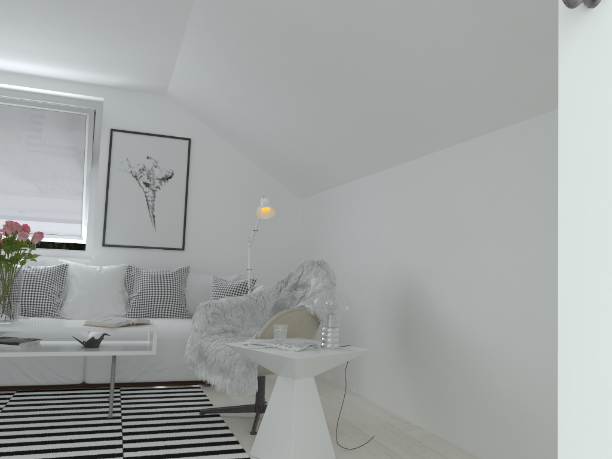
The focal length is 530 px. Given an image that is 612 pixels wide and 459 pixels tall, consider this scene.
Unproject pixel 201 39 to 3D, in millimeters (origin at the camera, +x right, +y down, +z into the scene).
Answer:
(-711, -1291, 3595)

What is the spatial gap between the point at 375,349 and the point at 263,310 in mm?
856

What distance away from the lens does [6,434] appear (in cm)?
267

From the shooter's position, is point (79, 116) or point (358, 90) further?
point (79, 116)

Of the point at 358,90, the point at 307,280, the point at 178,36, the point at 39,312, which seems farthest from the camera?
the point at 39,312

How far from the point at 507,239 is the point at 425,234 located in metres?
0.72

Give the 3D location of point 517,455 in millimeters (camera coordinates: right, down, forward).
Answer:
(949, 1010, 2373)

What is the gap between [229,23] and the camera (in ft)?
10.5

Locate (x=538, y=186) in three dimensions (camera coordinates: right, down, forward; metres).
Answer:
(1.04, -0.19, 2.36)

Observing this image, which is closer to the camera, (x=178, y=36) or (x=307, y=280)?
(x=307, y=280)

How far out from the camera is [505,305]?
2511 millimetres

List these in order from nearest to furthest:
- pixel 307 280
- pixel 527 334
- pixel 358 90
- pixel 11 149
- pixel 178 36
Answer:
pixel 527 334
pixel 358 90
pixel 307 280
pixel 178 36
pixel 11 149

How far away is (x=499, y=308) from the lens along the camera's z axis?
2549mm

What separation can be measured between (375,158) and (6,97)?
3.16 m

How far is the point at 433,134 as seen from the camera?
9.87ft

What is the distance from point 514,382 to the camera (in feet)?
7.94

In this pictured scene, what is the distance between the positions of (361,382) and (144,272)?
6.53ft

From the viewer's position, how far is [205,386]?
3.94 meters

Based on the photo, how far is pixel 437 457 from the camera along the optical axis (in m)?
2.60

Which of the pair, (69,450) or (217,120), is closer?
(69,450)

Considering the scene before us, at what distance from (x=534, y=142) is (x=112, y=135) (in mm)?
3725

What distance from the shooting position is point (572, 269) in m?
0.46

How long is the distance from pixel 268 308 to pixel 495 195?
1621 mm
